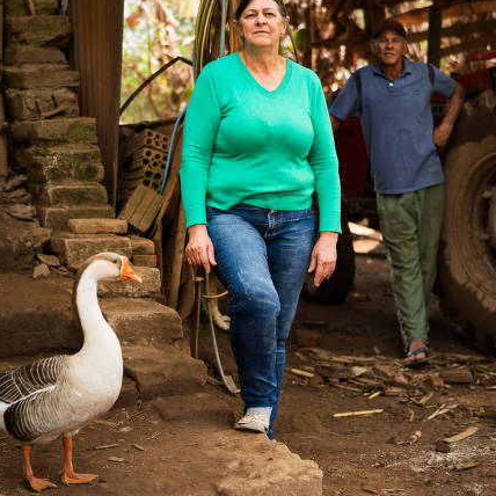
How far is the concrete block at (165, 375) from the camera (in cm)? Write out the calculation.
Edges: (124, 372), (207, 372)
Physical size ≈ 34.7 cm
Apparent size = 207 - 124 = 83 px
Focal length ≈ 890 px
Depth = focal length · physical size / apparent size = 890 · 34.7 / 83 = 372.1 cm
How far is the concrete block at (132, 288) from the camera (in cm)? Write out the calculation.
Edges: (99, 284), (161, 284)
Physical size ≈ 31.2 cm
Apparent size = 161 - 99 = 62 px
Depth = focal length · physical size / apparent size = 890 · 31.2 / 62 = 447.9 cm
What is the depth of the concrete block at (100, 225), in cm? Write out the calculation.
Edges: (66, 226), (128, 226)
Physical size ≈ 32.7 cm
Apparent size = 128 - 66 = 62 px
Depth = focal length · physical size / apparent size = 890 · 32.7 / 62 = 469.4 cm
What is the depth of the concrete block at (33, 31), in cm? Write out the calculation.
Edges: (4, 31), (71, 31)
Physical size ≈ 39.0 cm
Apparent size = 71 - 4 = 67 px
Depth = focal length · physical size / apparent size = 890 · 39.0 / 67 = 518.1 cm
